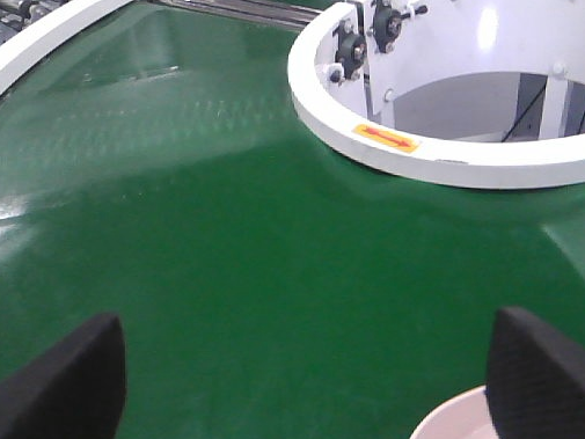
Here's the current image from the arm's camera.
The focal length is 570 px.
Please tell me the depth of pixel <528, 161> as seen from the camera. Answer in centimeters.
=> Approximately 57.0 cm.
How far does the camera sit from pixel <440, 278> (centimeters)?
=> Somewhere near 52.8 cm.
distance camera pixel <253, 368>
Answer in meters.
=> It's 0.491 m away.
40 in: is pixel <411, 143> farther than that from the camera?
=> No
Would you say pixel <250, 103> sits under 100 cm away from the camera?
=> Yes
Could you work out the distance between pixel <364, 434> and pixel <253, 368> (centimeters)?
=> Looks like 11.1 cm.
